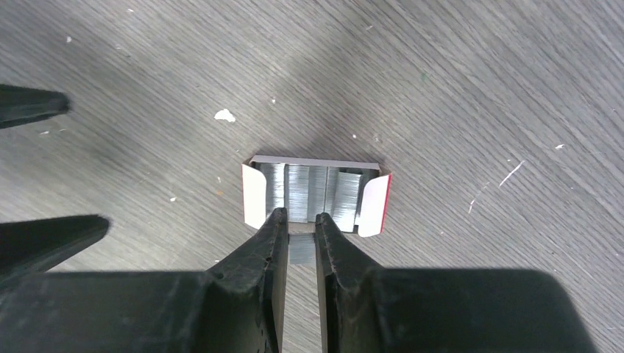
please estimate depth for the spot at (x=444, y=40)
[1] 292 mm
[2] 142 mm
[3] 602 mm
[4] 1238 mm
[2] 142 mm
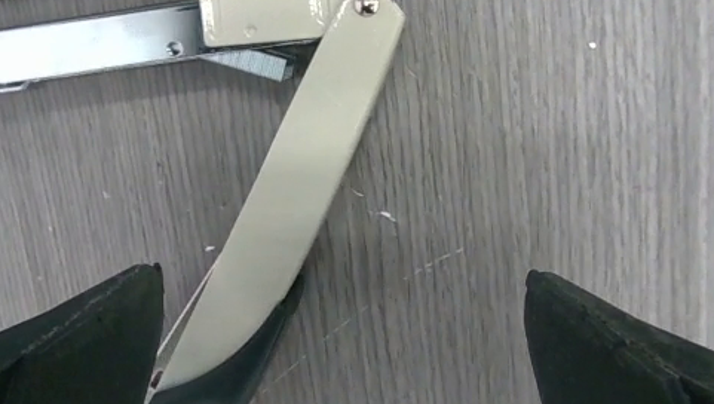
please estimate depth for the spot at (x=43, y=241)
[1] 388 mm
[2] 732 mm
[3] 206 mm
[3] 206 mm
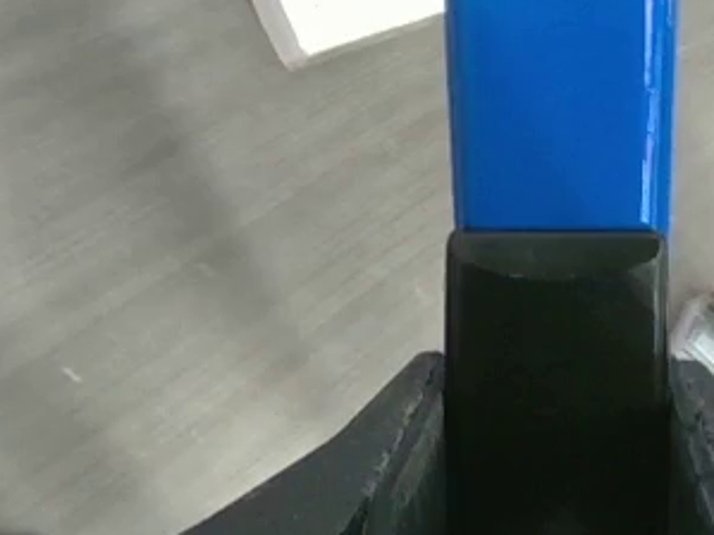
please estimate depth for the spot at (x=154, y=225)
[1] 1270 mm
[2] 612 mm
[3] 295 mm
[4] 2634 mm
[3] 295 mm
